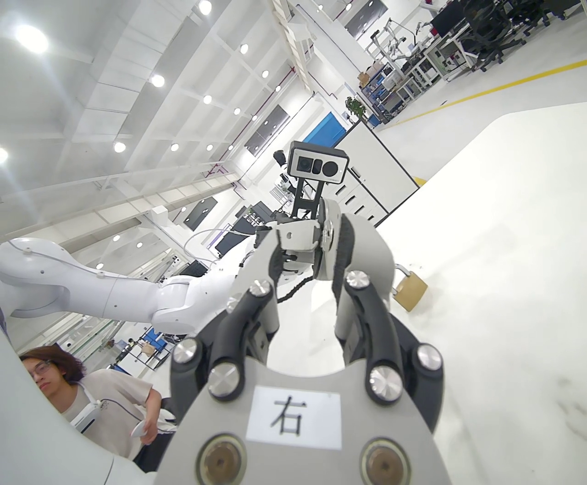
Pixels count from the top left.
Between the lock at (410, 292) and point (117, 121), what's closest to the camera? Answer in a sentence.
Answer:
In the depth comparison of the lock at (410, 292) and point (117, 121), the closer one is the lock at (410, 292).
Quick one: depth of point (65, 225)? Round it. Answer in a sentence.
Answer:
From the lens, point (65, 225) is about 3.2 m away.
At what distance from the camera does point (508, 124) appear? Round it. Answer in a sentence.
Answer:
The estimated depth of point (508, 124) from the camera is 0.4 m.
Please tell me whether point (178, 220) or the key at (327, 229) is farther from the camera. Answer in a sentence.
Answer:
For point (178, 220) versus the key at (327, 229), the deeper object is point (178, 220).
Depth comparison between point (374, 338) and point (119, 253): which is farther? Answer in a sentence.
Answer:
Checking point (374, 338) against point (119, 253), the farther from the camera turns out to be point (119, 253).
